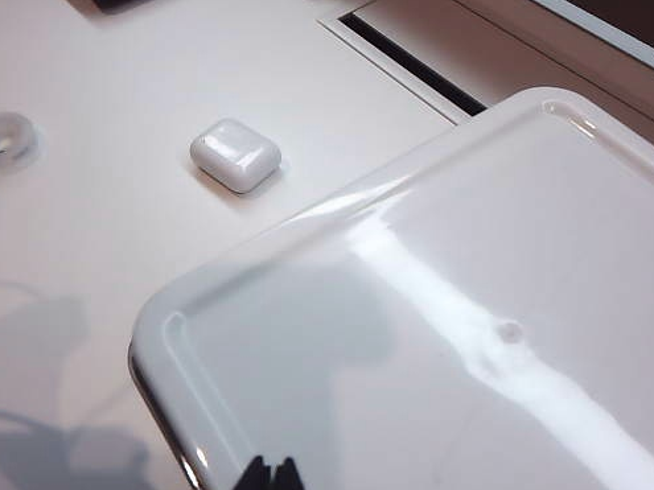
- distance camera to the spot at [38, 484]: 29.4 centimeters
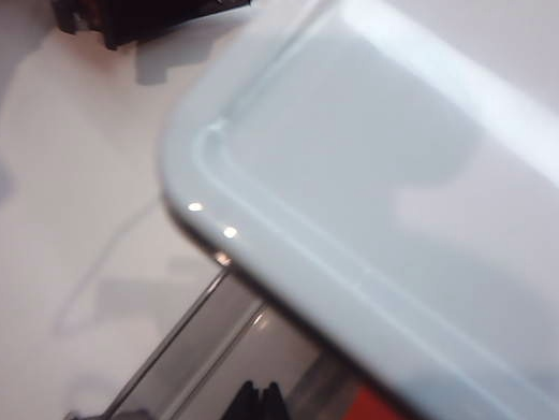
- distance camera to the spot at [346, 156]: 27.0 centimeters
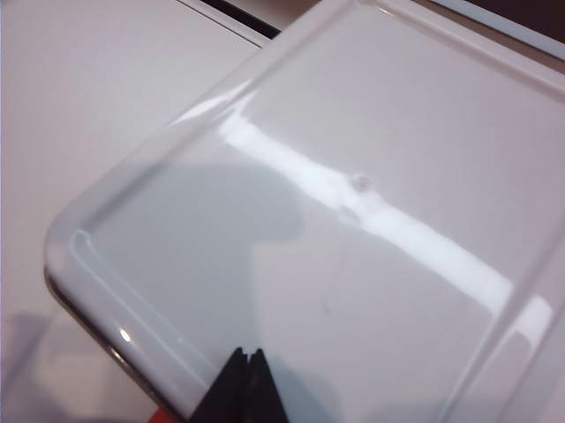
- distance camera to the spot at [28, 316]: 27.5 centimeters
